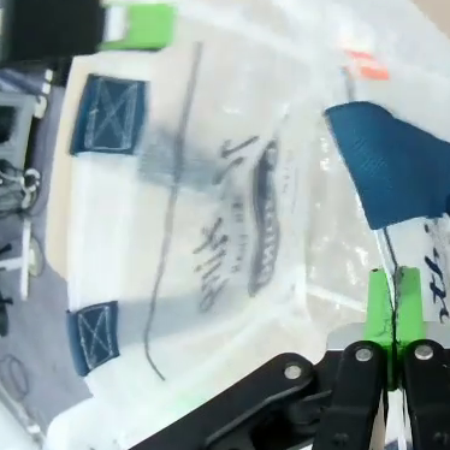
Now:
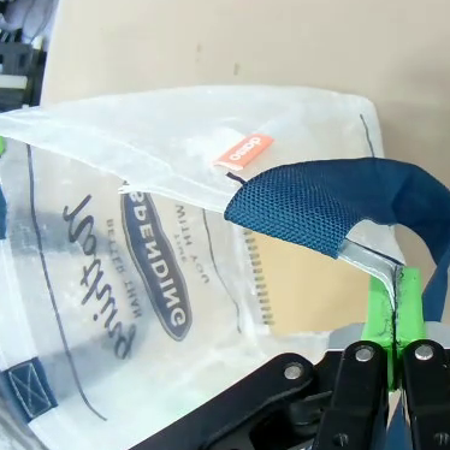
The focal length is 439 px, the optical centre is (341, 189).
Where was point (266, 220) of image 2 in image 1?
moved
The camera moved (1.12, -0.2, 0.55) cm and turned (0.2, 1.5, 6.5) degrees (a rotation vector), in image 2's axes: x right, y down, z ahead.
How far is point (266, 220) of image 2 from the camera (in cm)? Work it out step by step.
Same point in image 1: it moved, so can't triangulate
Depth ≈ 13.9 cm
